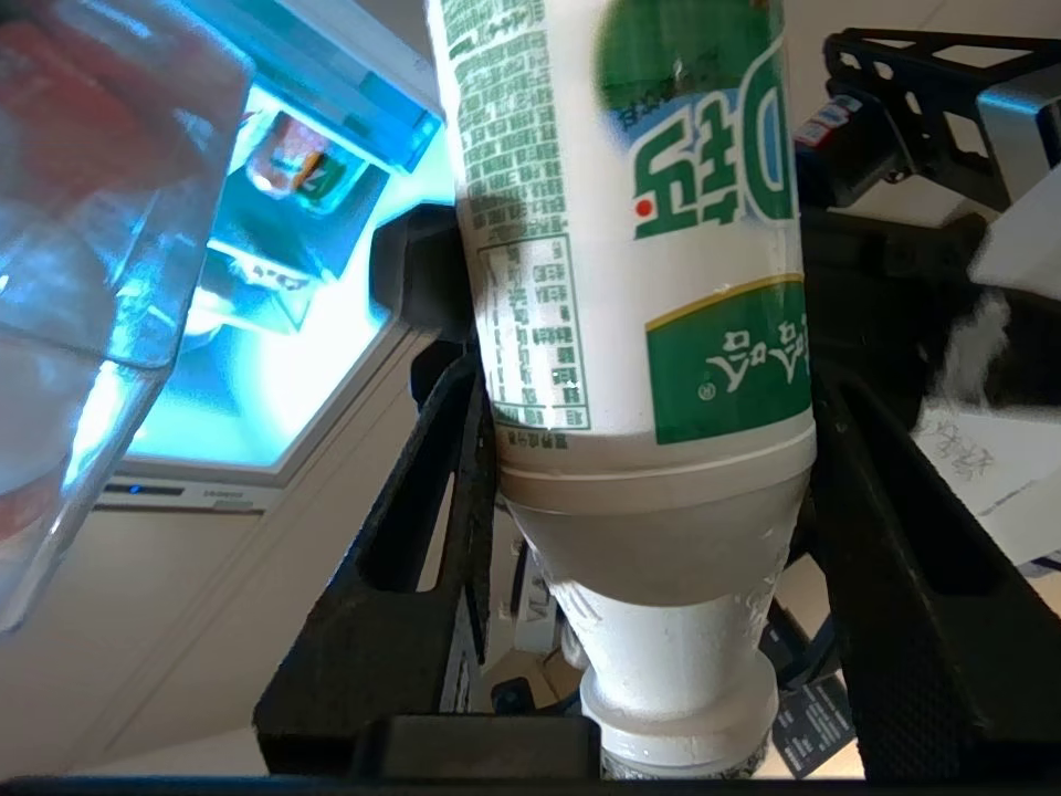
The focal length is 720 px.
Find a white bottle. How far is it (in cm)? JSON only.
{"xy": [643, 331], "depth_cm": 8.5}
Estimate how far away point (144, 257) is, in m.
0.205
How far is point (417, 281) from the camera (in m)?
0.130
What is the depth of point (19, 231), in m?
0.176
